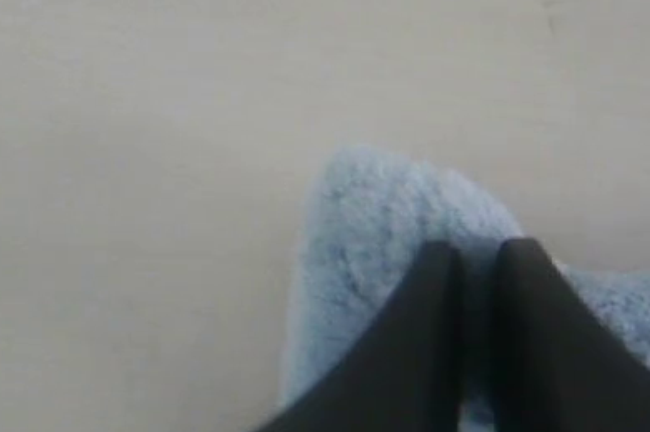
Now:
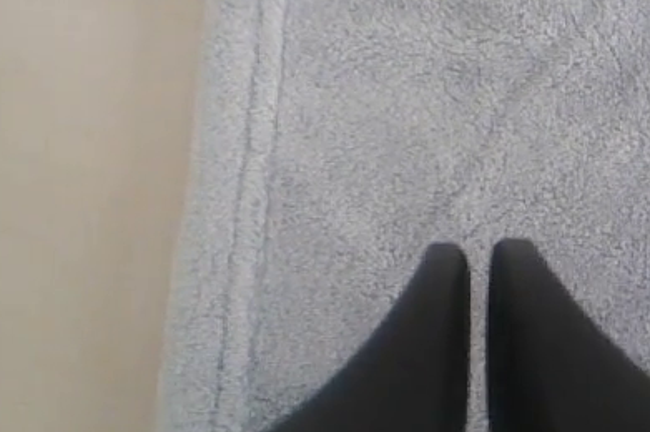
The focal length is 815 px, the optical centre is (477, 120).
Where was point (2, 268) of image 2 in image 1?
out of view
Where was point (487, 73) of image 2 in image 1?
out of view
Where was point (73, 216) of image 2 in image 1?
out of view
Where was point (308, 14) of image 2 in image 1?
out of view
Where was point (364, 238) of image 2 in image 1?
out of view
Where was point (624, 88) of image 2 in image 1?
out of view
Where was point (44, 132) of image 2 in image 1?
out of view
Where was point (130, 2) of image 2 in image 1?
out of view
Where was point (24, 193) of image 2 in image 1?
out of view
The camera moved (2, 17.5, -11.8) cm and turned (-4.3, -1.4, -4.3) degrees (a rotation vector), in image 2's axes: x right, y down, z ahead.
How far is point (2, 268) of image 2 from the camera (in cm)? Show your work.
In image 1: out of view, so can't triangulate
Depth ≈ 21.6 cm
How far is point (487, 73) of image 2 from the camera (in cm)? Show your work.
In image 1: out of view, so can't triangulate
Depth ≈ 22.2 cm
